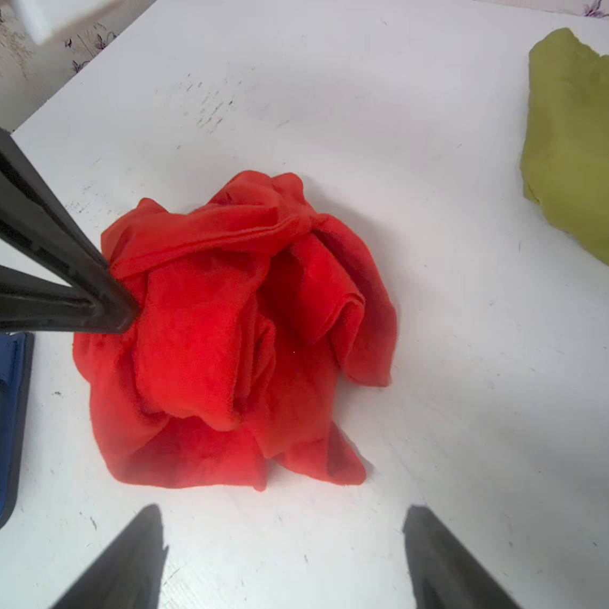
Along the approach axis only, how far from the fingertips to the red cloth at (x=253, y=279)? Roughly is fine. Reply in plain English. 4 in more.
What horizontal-and-vertical displacement aligns the gripper with the red cloth? Roughly is fine. Reply in plain English. Correction is 0 in left and 1 in up.
